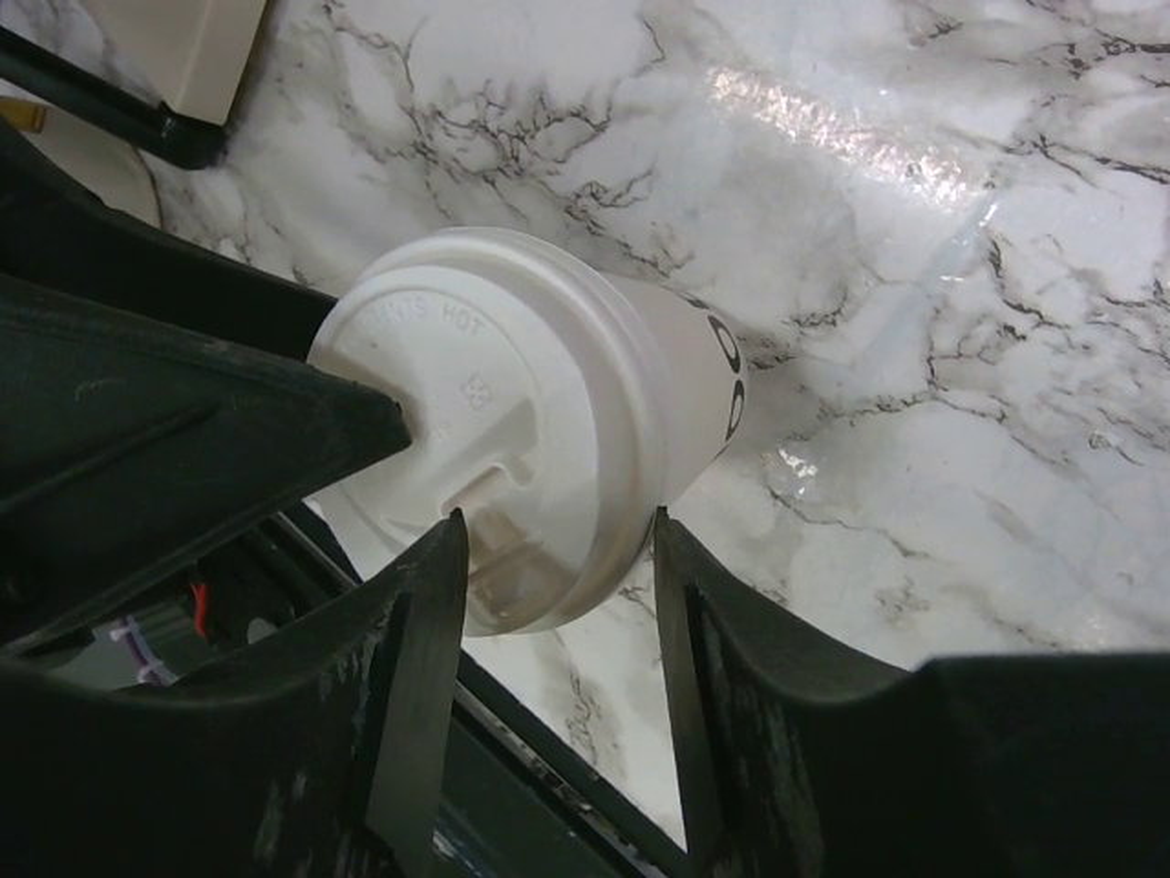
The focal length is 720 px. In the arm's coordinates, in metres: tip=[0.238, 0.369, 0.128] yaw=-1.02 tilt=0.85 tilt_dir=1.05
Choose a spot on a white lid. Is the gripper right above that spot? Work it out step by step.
White lid: pixel (505, 355)
Where the gripper would land: (560, 537)
Error right in the image ≈ -0.005 m
Error up in the image ≈ 0.038 m
Image right, in the arm's axes = (cos(yaw), sin(yaw)) = (cos(-1.02), sin(-1.02)) = (0.523, -0.852)
Image up, in the arm's axes = (-sin(yaw), cos(yaw)) = (0.852, 0.523)
Move = error right * image right + error up * image up = -0.005 * (0.523, -0.852) + 0.038 * (0.852, 0.523) = (0.030, 0.024) m
New position = tip + move = (0.238, 0.369) + (0.030, 0.024) = (0.268, 0.393) m
Distance to move = sqrt(0.030^2 + 0.024^2) = 0.038 m
Lined up (within 0.02 m)? 0.038 >= 0.02, so no
